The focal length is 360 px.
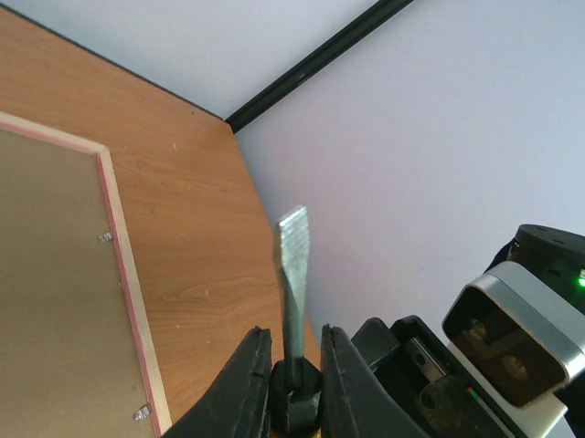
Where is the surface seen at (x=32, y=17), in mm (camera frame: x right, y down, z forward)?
(-352, -278, 486)

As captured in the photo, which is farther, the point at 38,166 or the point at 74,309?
the point at 38,166

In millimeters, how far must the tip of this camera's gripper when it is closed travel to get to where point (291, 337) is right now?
14

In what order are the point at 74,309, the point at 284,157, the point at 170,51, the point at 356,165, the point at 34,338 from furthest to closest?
the point at 284,157
the point at 356,165
the point at 170,51
the point at 74,309
the point at 34,338

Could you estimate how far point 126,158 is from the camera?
1.570 ft

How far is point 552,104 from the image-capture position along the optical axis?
1.854 feet

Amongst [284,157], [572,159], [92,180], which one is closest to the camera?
[92,180]

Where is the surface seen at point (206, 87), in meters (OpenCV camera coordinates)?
(-0.171, -0.272, 0.729)

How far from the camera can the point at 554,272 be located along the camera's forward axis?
0.625ft

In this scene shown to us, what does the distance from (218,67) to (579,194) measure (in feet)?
2.15

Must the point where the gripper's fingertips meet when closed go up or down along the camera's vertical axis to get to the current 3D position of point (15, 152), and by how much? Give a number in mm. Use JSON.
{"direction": "up", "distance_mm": 101}

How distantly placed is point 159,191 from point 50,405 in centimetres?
29.3

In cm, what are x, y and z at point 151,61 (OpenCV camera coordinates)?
(-24.2, -27.8, 62.2)

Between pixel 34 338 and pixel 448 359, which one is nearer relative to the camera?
pixel 448 359

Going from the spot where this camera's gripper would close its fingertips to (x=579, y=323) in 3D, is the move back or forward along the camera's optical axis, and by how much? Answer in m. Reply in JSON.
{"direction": "forward", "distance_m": 0.026}

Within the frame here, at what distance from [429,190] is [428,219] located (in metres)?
0.05

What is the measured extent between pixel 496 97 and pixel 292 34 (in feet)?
1.28

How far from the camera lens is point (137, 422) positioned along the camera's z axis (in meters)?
0.32

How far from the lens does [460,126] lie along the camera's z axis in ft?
2.06

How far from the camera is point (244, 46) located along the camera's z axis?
67.3cm

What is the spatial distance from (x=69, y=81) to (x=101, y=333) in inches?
13.07

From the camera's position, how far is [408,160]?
0.67m

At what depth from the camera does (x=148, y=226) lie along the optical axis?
0.45 meters

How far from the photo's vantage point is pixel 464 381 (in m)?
0.17

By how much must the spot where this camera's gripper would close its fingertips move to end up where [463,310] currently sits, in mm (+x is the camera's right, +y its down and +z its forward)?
(72, 3, 55)

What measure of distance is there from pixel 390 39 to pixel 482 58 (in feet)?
0.58

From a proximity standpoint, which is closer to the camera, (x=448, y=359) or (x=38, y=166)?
(x=448, y=359)
